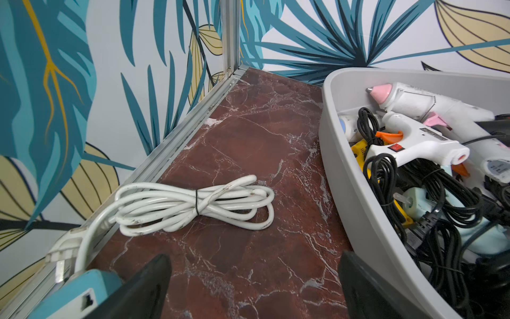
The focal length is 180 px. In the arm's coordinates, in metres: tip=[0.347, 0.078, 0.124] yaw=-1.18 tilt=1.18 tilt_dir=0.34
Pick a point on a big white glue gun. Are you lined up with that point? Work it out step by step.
Big white glue gun: pixel (424, 143)
Going straight down, the gripper lands at: (240, 288)
Offset right in the picture ≈ 0.197 m
Offset up in the picture ≈ 0.120 m
Picture right, in the arm's axes = (cos(yaw), sin(yaw)) = (cos(-1.18), sin(-1.18)) = (0.381, -0.925)
Picture up, in the arm's axes = (-sin(yaw), cos(yaw)) = (0.925, 0.381)
Move = offset right × picture right + offset up × picture up = 0.197 × (0.381, -0.925) + 0.120 × (0.925, 0.381) = (0.186, -0.137) m
Goal = tip + move = (0.347, 0.078) + (0.186, -0.137) = (0.533, -0.059) m
Length of the move = √(0.186² + (-0.137)²) = 0.231 m
Lined up (within 0.02 m)? 0.231 ≥ 0.02, so no
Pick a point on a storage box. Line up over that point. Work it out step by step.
Storage box: pixel (376, 243)
Going straight down, the gripper lands at: (240, 288)
Offset right in the picture ≈ 0.106 m
Offset up in the picture ≈ 0.022 m
Picture right, in the arm's axes = (cos(yaw), sin(yaw)) = (cos(-1.18), sin(-1.18)) = (0.381, -0.925)
Picture up, in the arm's axes = (-sin(yaw), cos(yaw)) = (0.925, 0.381)
Move = offset right × picture right + offset up × picture up = 0.106 × (0.381, -0.925) + 0.022 × (0.925, 0.381) = (0.061, -0.090) m
Goal = tip + move = (0.347, 0.078) + (0.061, -0.090) = (0.408, -0.012) m
Length of the move = √(0.061² + (-0.090)²) = 0.109 m
Lined up before moving (within 0.02 m)? 0.109 ≥ 0.02, so no
